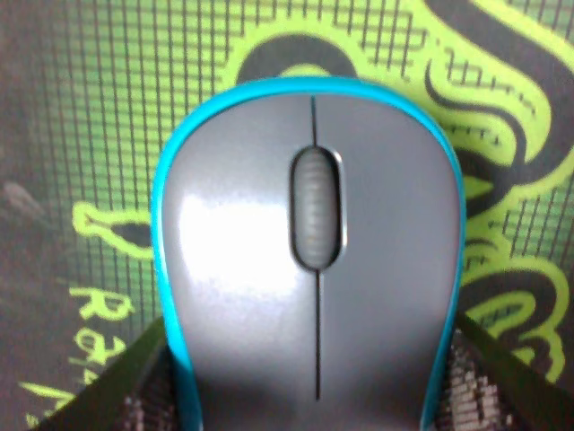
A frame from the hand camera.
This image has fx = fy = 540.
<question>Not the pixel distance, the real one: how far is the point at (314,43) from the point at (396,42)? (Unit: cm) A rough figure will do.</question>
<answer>2 centimeters.</answer>
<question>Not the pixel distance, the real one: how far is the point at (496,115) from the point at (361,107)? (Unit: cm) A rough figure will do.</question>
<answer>6 centimeters.</answer>
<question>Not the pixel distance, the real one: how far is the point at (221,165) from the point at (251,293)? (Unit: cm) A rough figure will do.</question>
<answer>2 centimeters.</answer>
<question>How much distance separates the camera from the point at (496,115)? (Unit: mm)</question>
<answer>140 millimeters.</answer>
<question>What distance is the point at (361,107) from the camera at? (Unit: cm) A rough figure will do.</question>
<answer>10 centimeters.</answer>
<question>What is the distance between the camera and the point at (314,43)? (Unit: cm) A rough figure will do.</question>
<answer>14 centimeters.</answer>
